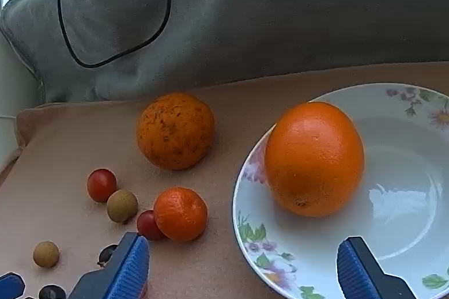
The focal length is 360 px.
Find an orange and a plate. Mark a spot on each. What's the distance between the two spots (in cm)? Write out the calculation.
Orange: at (316, 156), depth ~ 19.7 cm
Plate: at (427, 208), depth ~ 20.2 cm
Gap across the image ~ 8.4 cm
Depth gap = 20.2 - 19.7 = 0.5 cm
Straight-line distance = sqrt(gap across the image**2 + depth gap**2) = sqrt(8.4**2 + 0.5**2) = 8.4 cm
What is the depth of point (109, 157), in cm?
38.0
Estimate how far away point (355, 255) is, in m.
0.10
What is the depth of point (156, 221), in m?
0.25
